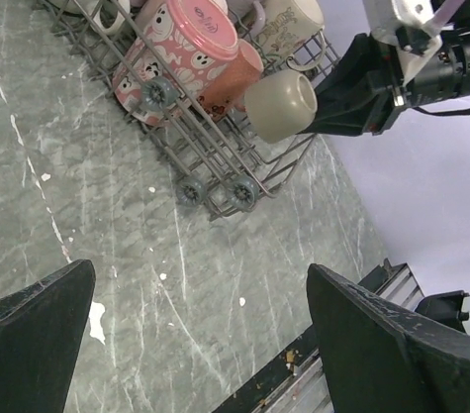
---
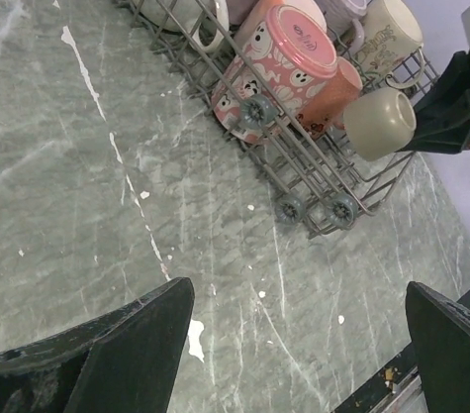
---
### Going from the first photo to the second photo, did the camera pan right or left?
Left

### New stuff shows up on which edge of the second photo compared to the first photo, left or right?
Left

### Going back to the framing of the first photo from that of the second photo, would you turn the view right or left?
Right

